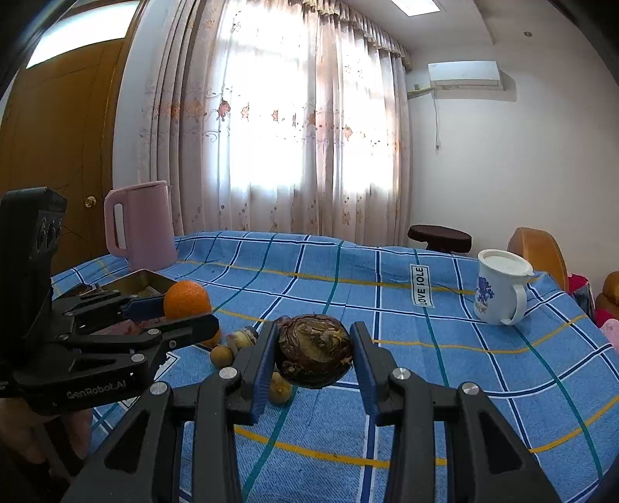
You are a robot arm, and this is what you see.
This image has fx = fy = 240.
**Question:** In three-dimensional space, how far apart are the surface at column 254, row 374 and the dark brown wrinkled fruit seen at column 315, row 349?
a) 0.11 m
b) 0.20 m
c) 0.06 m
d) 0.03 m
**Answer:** d

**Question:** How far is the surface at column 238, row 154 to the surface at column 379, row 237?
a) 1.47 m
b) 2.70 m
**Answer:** a

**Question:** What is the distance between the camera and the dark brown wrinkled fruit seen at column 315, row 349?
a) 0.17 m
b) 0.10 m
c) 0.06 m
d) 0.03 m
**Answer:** b

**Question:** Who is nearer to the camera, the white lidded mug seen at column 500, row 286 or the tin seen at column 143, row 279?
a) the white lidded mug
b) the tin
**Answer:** a

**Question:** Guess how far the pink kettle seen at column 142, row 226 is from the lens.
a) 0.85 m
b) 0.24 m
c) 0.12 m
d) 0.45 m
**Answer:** d

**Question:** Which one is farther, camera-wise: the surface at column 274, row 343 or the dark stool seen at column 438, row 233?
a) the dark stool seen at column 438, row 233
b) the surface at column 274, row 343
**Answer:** a

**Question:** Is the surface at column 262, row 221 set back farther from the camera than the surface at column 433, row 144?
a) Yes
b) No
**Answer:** b

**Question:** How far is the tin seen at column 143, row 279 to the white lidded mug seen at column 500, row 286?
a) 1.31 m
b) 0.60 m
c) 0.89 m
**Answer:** b

